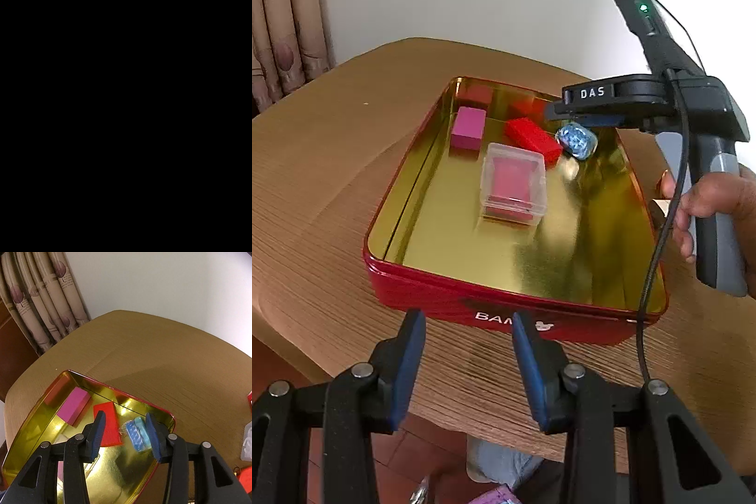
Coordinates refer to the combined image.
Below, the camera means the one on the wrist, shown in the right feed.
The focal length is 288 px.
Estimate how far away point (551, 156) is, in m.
0.269
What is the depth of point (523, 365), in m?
0.087
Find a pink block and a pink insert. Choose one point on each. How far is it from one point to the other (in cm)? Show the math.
Pink block: pixel (469, 127), depth: about 26.4 cm
Pink insert: pixel (513, 183), depth: about 22.5 cm
Difference in the image plane: about 7.2 cm
Depth difference = 26.4 - 22.5 = 3.9 cm
Straight-line distance = sqrt(difference in the image plane^2 + depth difference^2) = sqrt(7.2^2 + 3.9^2) = 8.2 cm
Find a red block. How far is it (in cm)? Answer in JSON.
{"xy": [533, 139], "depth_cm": 27.0}
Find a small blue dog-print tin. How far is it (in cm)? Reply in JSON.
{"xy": [576, 142], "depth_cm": 27.3}
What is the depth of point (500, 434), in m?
0.132
